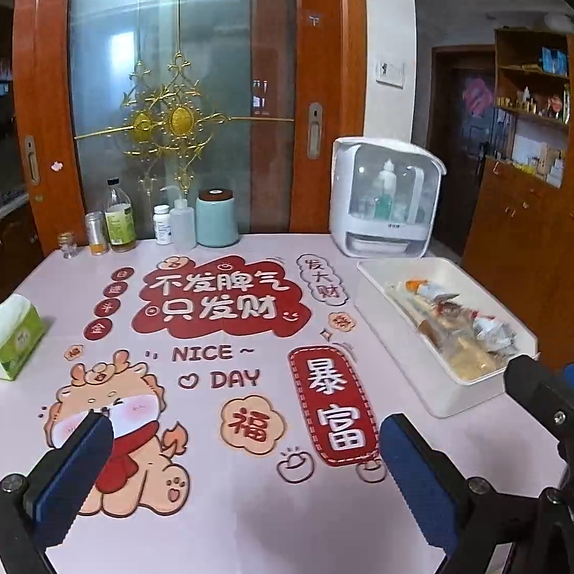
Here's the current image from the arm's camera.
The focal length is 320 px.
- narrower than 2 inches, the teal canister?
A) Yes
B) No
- B)
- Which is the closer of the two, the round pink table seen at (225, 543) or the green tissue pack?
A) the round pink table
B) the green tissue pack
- A)
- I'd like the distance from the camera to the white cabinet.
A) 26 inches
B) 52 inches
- A)
